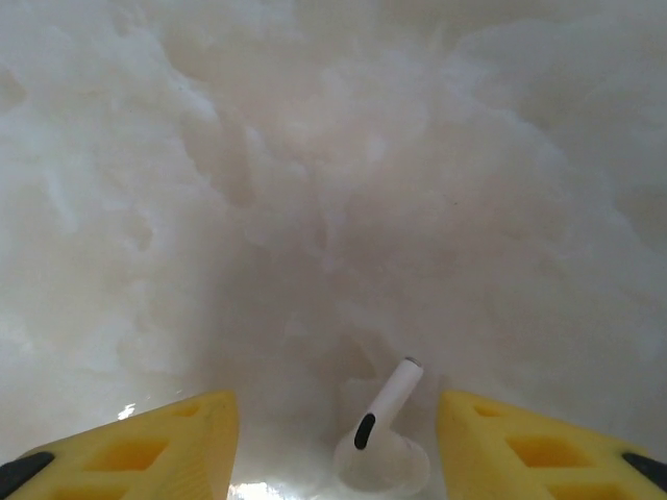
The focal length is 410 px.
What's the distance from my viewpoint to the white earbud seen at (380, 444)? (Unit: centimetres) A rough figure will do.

10 centimetres

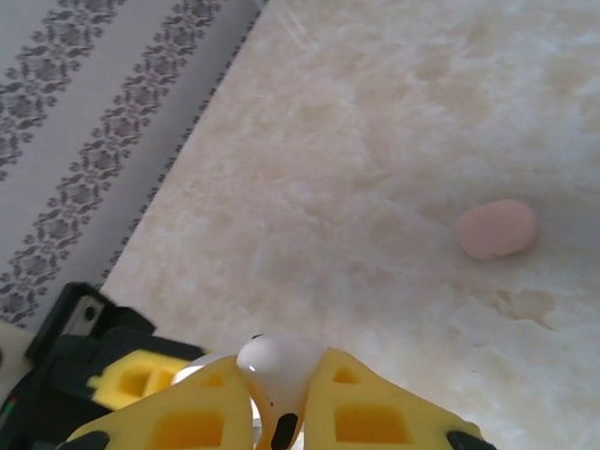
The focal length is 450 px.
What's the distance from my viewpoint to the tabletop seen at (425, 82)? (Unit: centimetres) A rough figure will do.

49 centimetres

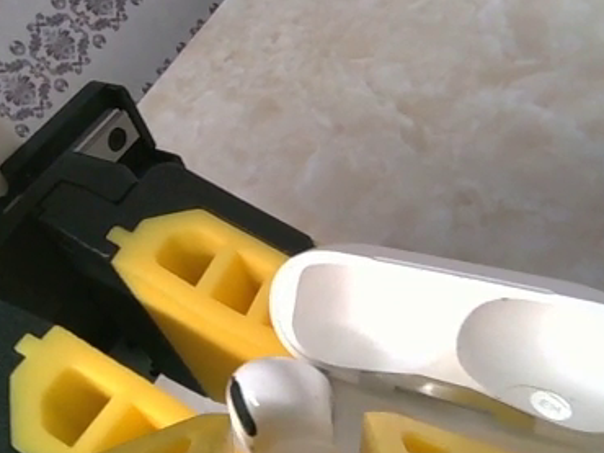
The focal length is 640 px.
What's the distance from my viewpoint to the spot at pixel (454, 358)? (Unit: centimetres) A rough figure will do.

10 centimetres

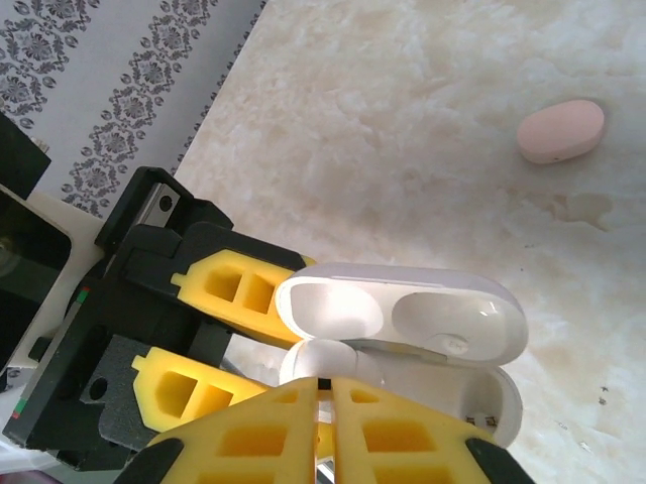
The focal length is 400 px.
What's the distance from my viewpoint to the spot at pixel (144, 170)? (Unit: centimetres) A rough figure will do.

14 centimetres

